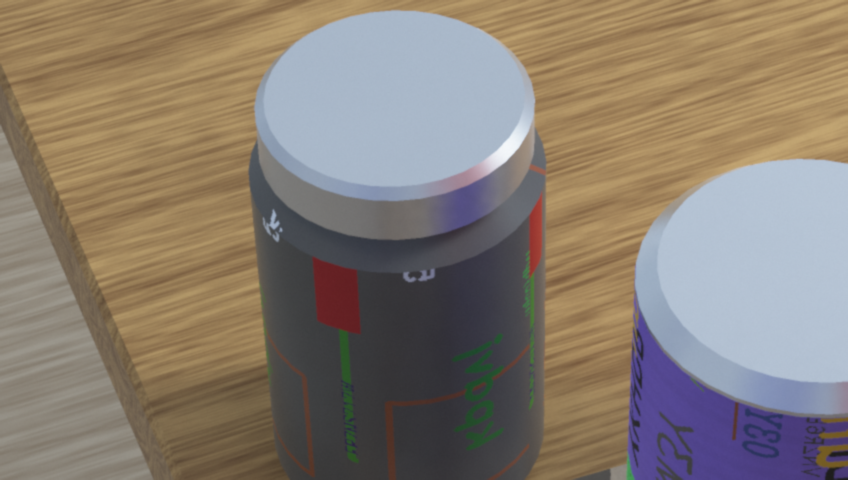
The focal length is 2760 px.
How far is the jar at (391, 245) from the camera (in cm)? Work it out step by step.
Physical size ≈ 6.1 cm
Opposite edges: (255, 245), (545, 245)
Apparent size = 545 − 255 = 290 px
Depth = focal length × physical size ÷ apparent size = 2760 × 6.1 ÷ 290 = 58.1 cm
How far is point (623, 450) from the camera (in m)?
0.642
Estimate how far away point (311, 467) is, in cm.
61.6
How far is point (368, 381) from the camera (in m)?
0.585
